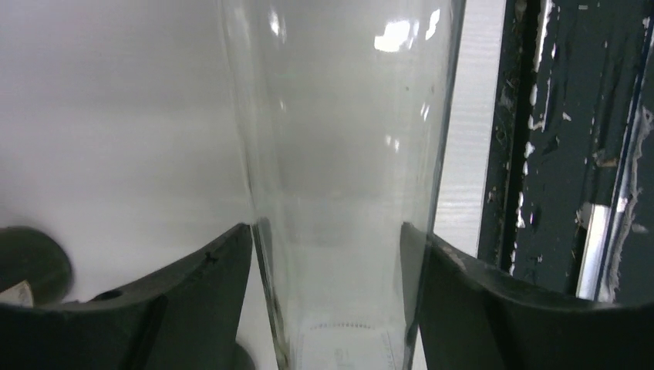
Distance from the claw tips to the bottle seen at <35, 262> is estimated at 8.6 inches.
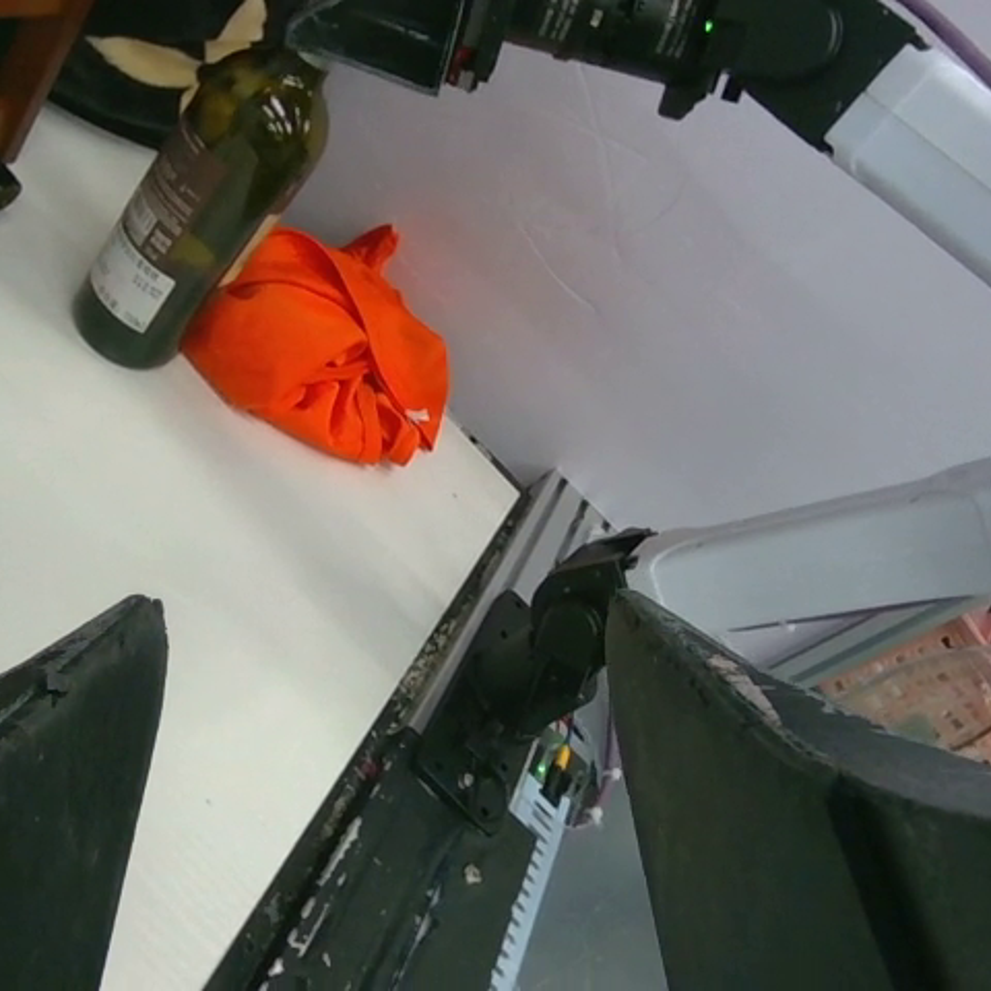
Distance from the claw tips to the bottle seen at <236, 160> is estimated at 15.3 inches.
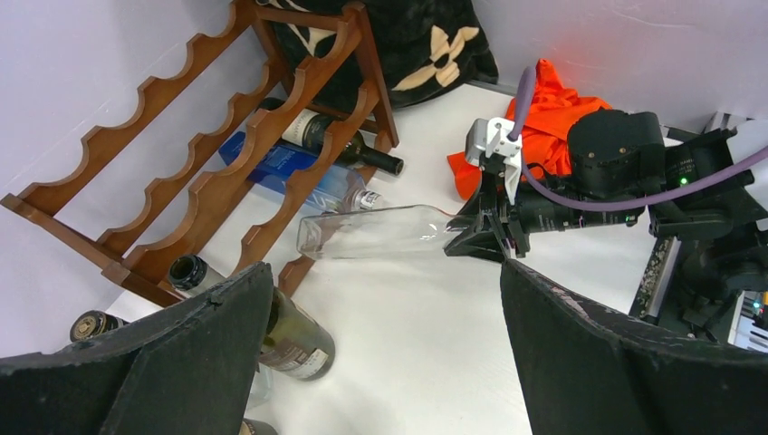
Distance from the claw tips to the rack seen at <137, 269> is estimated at 12.5 inches.
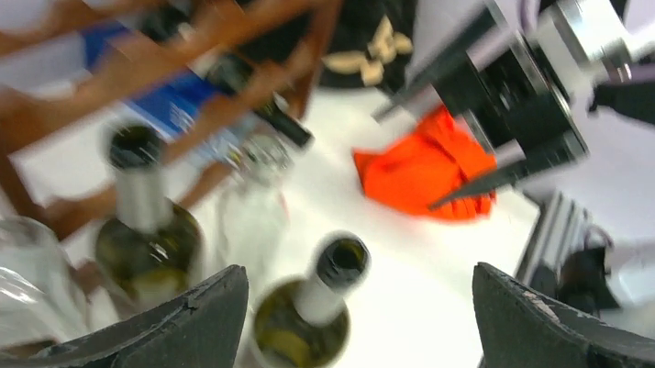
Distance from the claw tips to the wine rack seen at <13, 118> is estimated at 9.2 inches.
